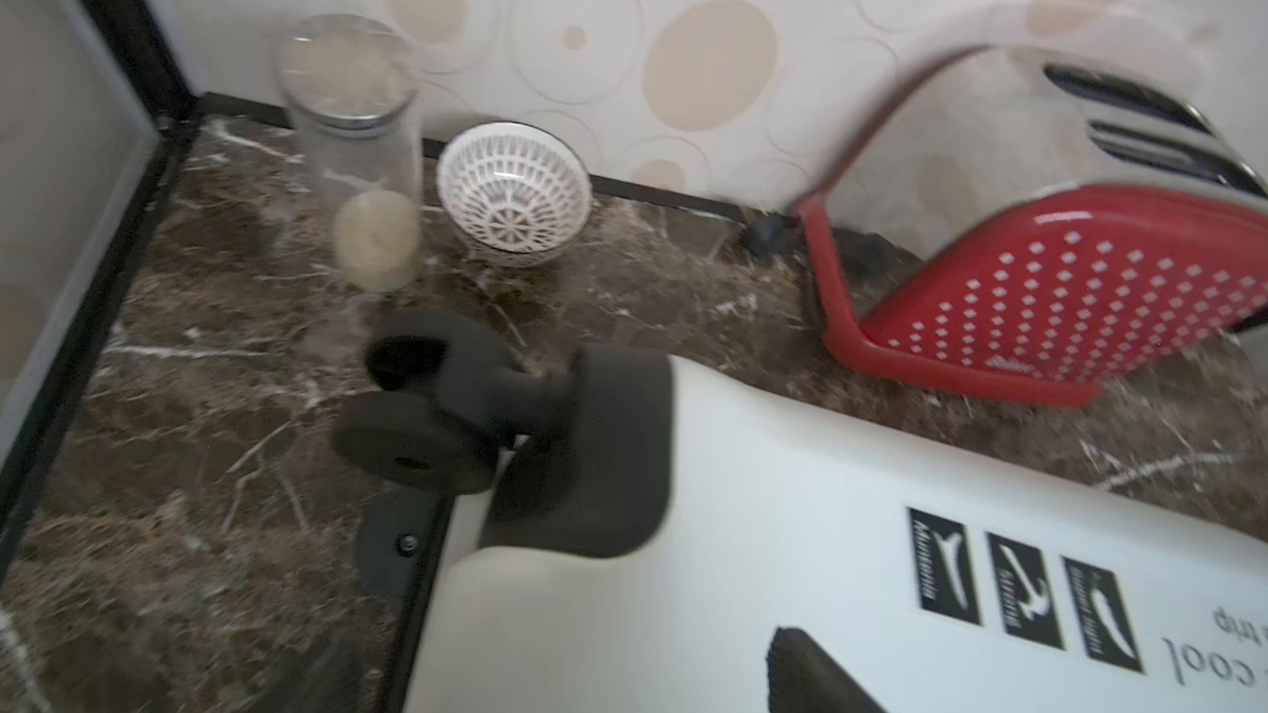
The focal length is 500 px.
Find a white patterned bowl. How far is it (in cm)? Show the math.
Position in the image: (512, 182)
Edges: (454, 225), (575, 156)
Span in the image = sqrt((575 - 454)**2 + (225 - 156)**2) = 139 px
Actual span ~ 10.7 cm
Distance = focal length * actual span / span in the image = 500 * 10.7 / 139 = 38.5 cm
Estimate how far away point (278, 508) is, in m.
0.308
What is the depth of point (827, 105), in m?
0.431
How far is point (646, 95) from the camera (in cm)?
42.7
